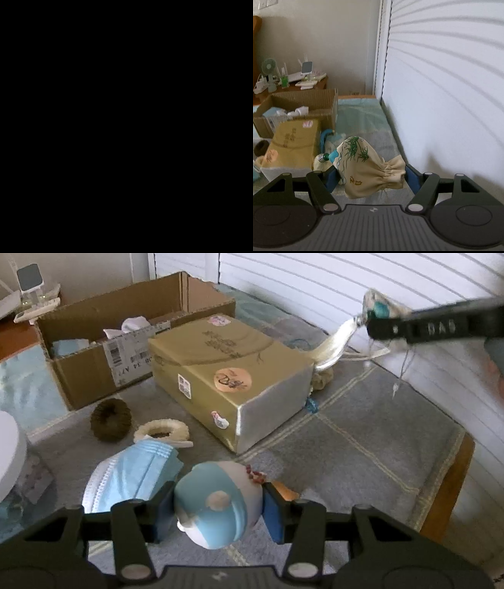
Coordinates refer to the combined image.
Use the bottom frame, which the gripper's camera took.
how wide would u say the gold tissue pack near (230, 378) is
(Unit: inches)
Approx. 5.6 in
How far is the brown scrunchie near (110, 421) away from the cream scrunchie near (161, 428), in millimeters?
Approx. 55 mm
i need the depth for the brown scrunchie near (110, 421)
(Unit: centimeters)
Approx. 26.2 cm
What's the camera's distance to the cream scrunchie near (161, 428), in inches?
Approx. 9.9 in
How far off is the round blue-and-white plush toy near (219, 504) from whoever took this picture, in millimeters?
Approx. 124 mm
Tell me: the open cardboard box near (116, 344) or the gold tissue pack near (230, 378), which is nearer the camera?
The gold tissue pack
